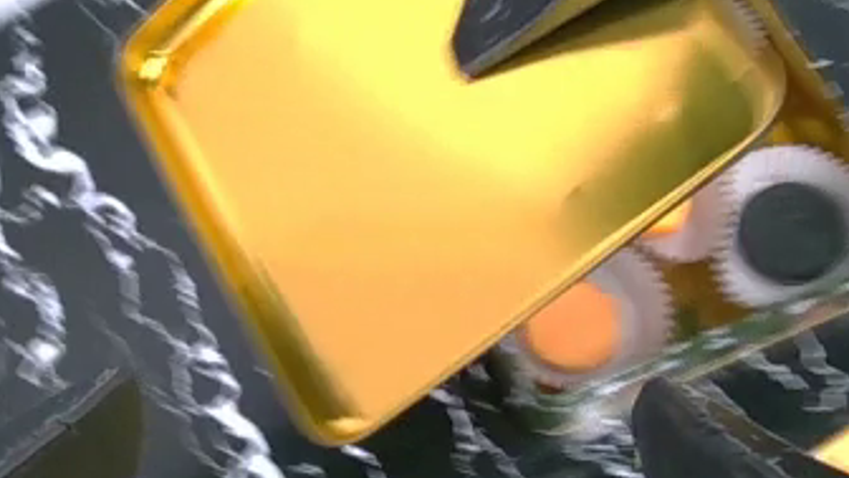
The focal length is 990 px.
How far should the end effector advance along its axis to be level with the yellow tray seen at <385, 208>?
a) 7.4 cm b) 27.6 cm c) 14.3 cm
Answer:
c
